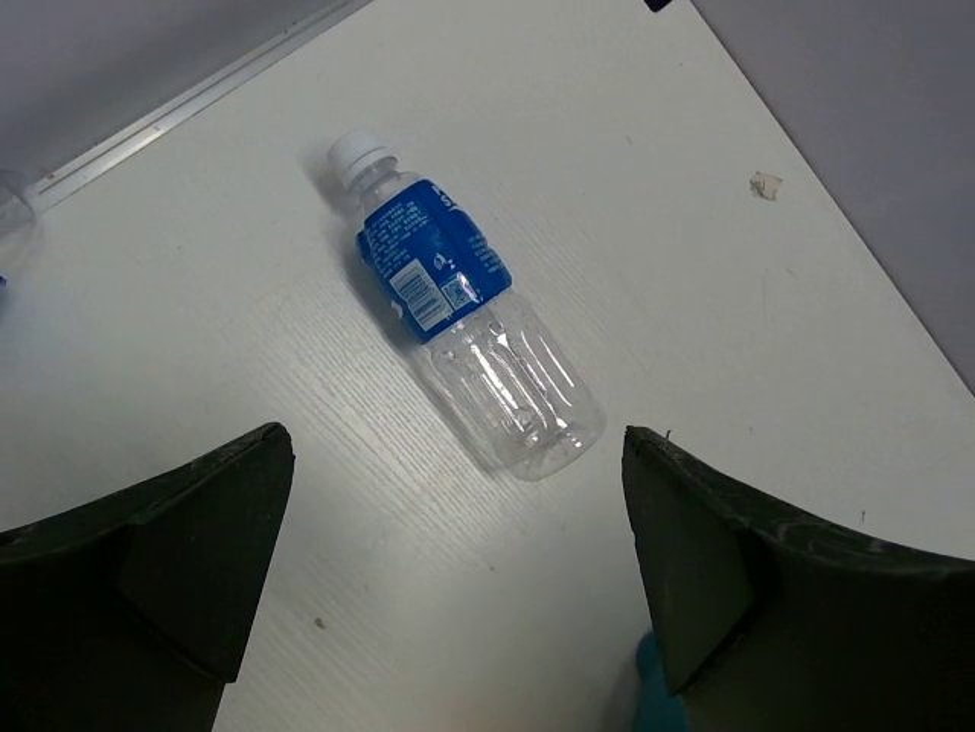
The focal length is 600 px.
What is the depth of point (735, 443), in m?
0.423
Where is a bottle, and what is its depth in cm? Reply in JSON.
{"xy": [515, 392], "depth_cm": 36.5}
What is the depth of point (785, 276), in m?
0.456
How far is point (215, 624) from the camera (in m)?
0.107
